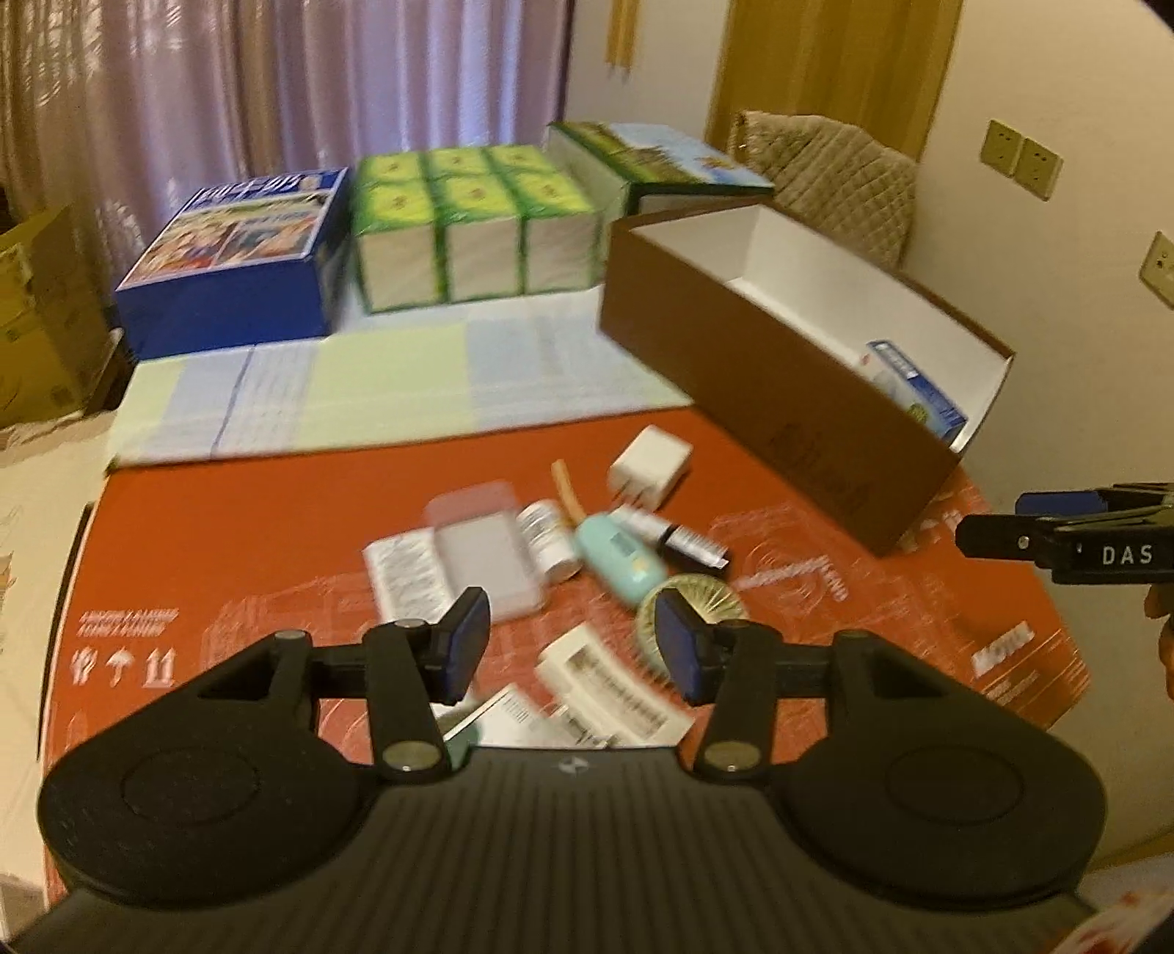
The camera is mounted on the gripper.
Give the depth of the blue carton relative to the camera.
It's 41.1 centimeters away.
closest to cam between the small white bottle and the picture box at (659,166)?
The small white bottle is closer to the camera.
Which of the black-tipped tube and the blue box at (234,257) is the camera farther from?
The blue box is the farther one.
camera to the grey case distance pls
The depth is 33.6 centimeters.
